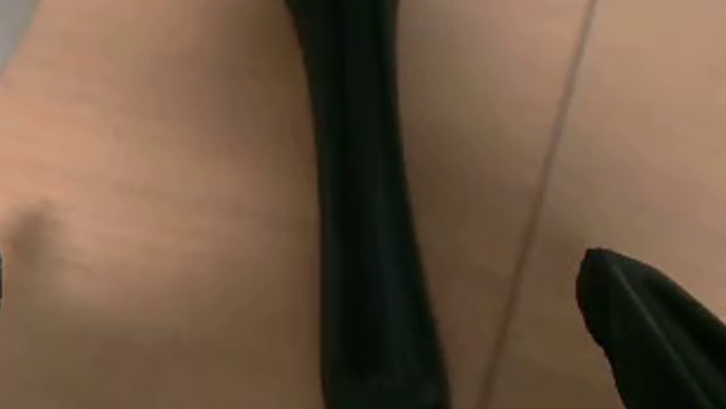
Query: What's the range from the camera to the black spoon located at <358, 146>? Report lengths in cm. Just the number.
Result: 15.9
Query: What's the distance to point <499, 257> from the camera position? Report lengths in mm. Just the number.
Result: 166
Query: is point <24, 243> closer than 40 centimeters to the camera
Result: Yes
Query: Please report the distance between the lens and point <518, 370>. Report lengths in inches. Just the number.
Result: 6.1
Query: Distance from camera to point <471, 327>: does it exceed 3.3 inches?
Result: Yes
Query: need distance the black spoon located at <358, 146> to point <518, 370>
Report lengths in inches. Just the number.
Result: 2.1
